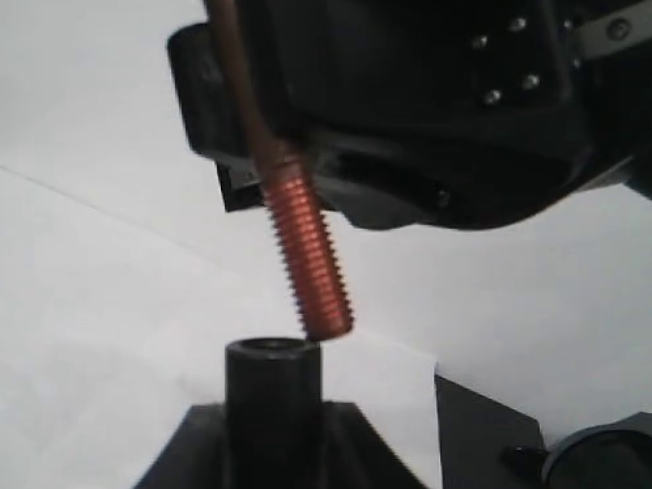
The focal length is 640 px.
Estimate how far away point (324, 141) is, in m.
0.135
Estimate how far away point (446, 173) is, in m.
0.153
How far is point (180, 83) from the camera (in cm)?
14.9
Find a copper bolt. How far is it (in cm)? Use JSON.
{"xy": [280, 160], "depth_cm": 13.2}
